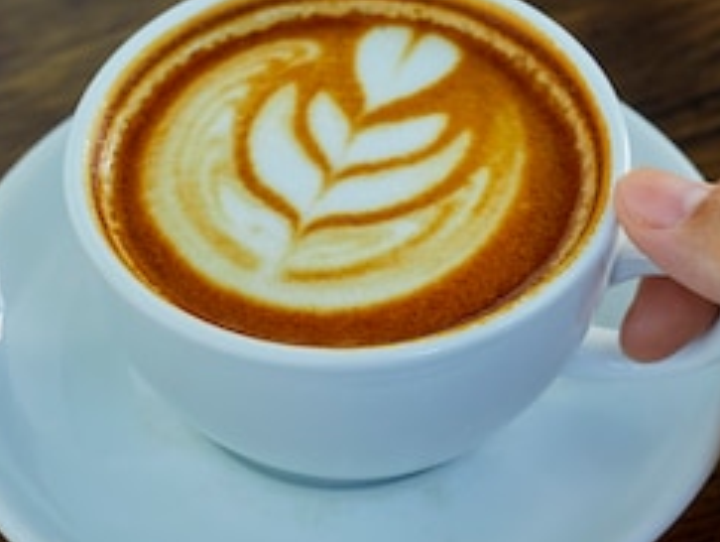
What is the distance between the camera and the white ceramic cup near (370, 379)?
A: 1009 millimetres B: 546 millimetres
B
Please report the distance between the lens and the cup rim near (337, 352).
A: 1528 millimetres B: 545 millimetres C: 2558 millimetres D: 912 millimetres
B
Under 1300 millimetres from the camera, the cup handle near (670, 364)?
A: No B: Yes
B
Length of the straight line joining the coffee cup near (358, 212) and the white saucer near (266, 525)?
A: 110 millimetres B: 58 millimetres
B
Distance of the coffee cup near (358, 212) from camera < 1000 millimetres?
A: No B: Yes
B
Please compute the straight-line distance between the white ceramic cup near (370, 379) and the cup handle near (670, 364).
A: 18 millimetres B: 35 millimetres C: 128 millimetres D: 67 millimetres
D
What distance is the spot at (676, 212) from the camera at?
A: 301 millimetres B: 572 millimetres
B
